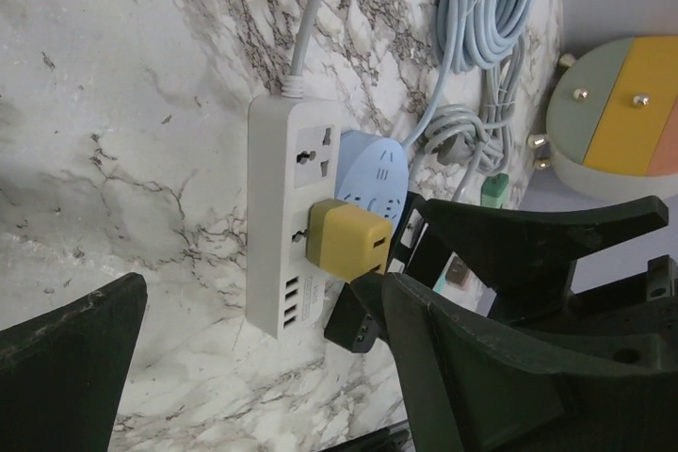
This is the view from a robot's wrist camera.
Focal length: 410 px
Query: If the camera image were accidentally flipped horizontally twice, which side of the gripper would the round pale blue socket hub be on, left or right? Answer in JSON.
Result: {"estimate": "right"}
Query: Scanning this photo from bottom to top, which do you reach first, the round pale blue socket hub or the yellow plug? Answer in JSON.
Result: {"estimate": "the yellow plug"}
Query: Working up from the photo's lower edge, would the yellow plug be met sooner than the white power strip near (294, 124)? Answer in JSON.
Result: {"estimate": "yes"}
